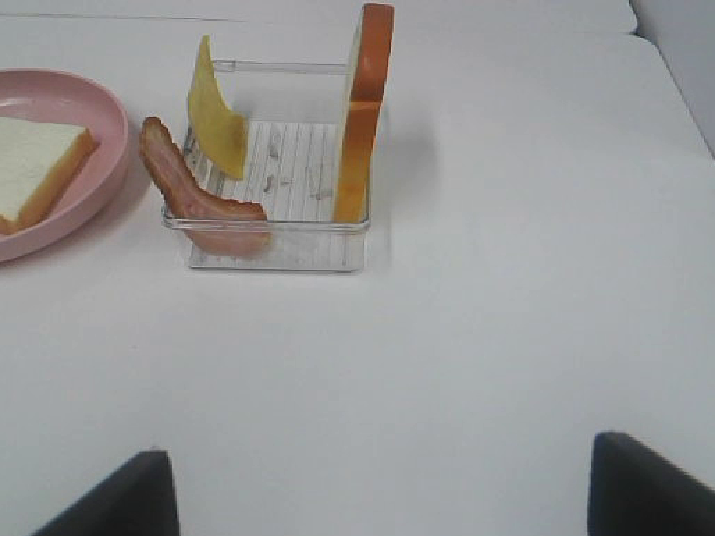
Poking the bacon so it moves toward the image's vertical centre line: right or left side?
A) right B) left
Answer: B
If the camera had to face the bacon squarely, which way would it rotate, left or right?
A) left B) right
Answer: A
